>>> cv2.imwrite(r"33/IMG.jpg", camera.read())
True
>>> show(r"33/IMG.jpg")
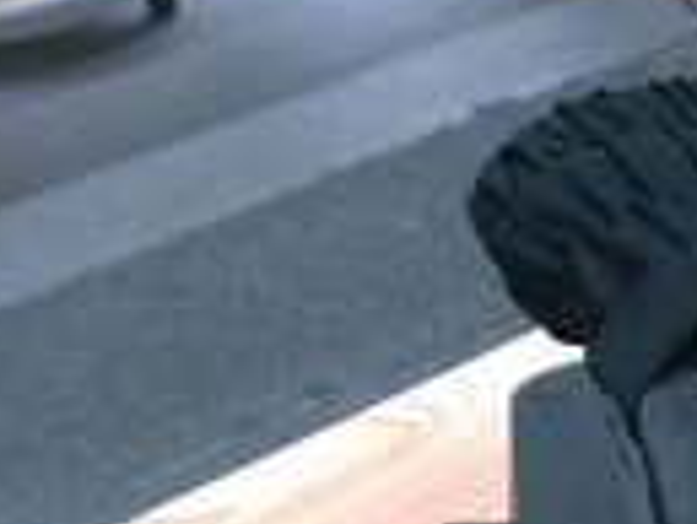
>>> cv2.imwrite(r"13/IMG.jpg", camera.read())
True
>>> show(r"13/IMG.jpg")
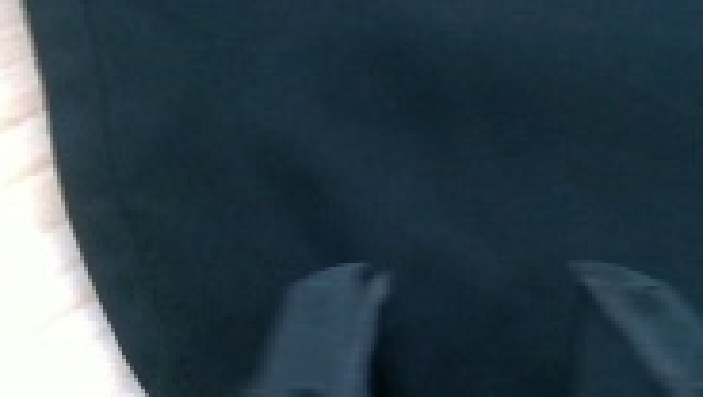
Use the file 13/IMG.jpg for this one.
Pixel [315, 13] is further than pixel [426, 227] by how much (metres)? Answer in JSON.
{"value_m": 0.03}
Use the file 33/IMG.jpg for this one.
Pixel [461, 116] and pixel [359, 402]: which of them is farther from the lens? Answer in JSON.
{"value": "pixel [461, 116]"}
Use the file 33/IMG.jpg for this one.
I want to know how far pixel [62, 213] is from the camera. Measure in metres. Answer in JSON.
{"value_m": 1.57}
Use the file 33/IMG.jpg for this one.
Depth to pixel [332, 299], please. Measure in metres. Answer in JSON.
{"value_m": 1.35}
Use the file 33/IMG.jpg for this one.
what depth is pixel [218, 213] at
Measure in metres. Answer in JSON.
{"value_m": 1.51}
